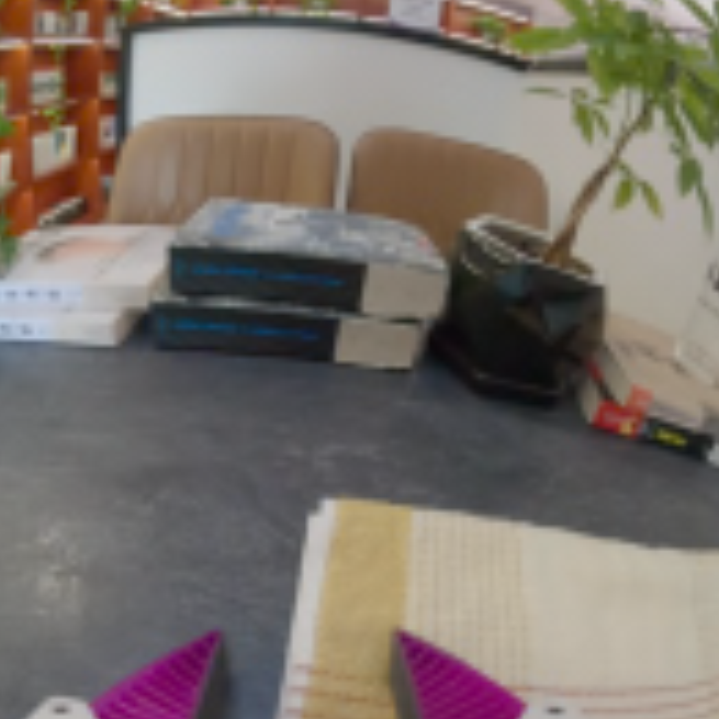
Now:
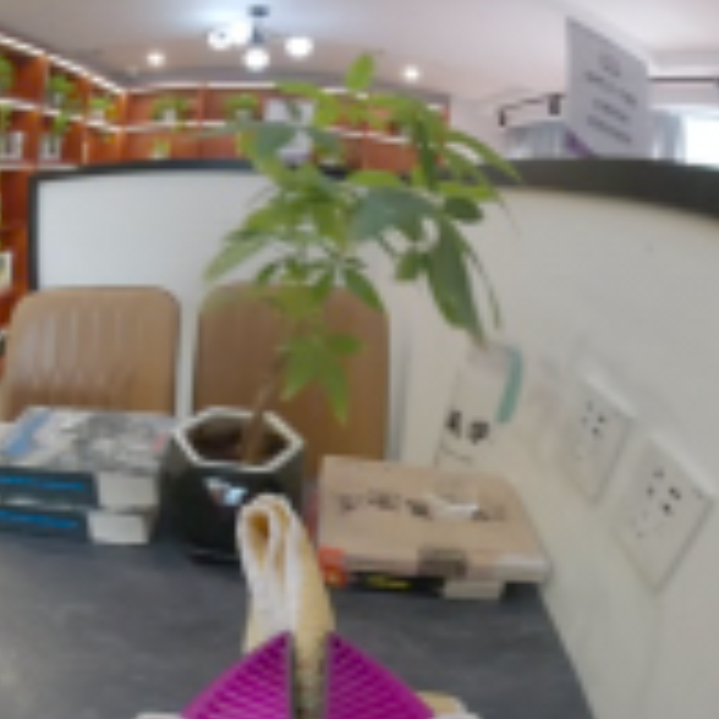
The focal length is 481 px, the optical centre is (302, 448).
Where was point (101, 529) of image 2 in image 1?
[350, 346]
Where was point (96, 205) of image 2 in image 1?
[201, 55]
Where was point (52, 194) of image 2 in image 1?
[147, 45]
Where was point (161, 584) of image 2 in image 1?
[452, 419]
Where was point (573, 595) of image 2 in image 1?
out of view
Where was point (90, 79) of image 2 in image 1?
out of view
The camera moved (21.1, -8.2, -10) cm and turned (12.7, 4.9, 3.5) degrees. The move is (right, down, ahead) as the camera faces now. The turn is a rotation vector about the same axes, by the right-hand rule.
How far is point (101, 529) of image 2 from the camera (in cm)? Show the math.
In image 1: (350, 346)
Lens distortion: too large to triangulate
Depth ≈ 46.1 cm
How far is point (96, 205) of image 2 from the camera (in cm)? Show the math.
In image 1: (201, 55)
Lens distortion: too large to triangulate
Depth ≈ 126.9 cm
